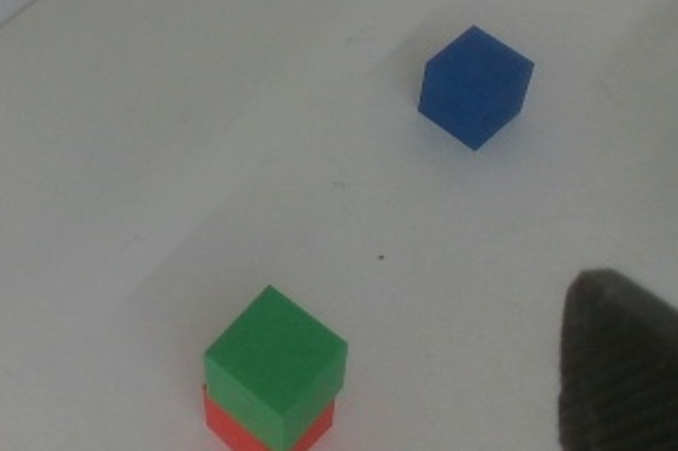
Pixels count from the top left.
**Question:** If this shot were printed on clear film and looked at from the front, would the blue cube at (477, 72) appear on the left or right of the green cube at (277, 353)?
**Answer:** right

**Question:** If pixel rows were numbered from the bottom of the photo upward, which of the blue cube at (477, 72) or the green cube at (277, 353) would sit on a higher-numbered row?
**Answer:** the blue cube

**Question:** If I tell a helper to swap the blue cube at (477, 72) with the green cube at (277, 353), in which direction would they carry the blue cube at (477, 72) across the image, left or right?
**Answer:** left

